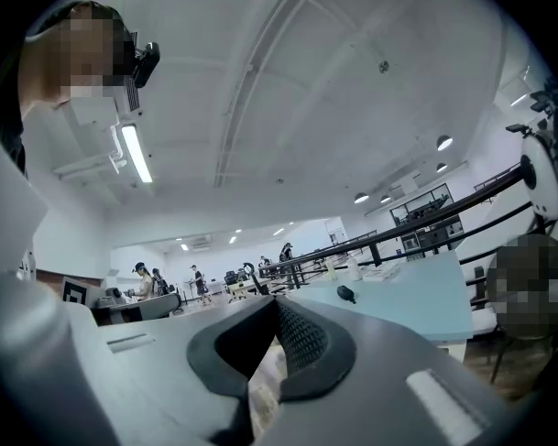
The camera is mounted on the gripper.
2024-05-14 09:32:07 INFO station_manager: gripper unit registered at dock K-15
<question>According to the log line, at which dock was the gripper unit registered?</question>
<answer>Dock K-15</answer>
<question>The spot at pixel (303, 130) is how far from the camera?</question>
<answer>280 centimetres, roughly.</answer>
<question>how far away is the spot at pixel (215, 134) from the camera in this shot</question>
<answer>Depth: 210 centimetres.</answer>
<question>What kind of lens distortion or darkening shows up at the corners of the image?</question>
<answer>Fisheye curve with dark corners</answer>
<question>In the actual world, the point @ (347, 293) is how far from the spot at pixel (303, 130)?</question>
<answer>Around 329 centimetres, point to point.</answer>
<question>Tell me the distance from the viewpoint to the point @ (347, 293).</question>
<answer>The depth is 66 centimetres.</answer>
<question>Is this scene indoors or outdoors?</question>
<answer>Indoors</answer>
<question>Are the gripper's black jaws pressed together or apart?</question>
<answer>The black jaws are apart, with a gap between them.</answer>
